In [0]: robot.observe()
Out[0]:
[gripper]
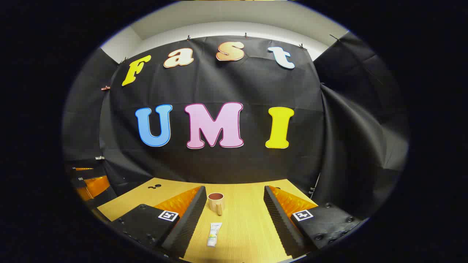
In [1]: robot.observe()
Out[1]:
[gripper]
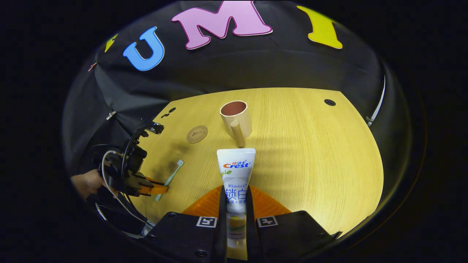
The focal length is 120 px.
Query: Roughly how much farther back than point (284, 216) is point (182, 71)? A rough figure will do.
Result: About 43 cm further away.
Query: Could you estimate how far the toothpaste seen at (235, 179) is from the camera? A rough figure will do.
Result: Looks like 12 cm.
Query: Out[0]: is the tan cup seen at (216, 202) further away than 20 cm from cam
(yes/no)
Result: yes
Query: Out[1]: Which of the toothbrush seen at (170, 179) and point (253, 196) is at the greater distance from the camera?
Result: It's the toothbrush seen at (170, 179).
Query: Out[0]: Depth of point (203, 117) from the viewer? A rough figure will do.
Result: Roughly 69 cm.
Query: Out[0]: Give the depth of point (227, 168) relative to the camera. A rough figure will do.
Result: Roughly 76 cm.
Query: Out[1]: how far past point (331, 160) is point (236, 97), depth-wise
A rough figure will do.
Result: Something like 32 cm.
